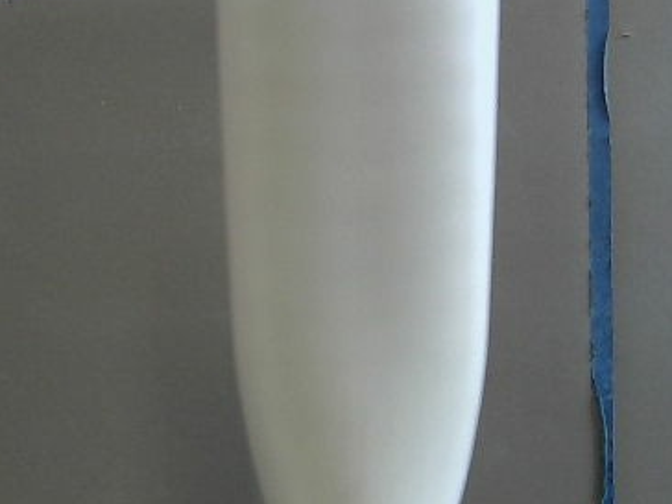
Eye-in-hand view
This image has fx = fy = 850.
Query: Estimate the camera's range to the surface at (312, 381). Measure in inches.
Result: 4.3 in
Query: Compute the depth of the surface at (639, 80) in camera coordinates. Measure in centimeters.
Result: 39.9 cm
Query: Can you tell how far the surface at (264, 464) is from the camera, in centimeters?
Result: 11.5 cm
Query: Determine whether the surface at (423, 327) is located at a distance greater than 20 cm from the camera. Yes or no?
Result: no
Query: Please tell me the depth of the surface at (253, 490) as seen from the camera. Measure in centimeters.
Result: 40.3 cm
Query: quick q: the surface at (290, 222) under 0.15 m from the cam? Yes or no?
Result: yes
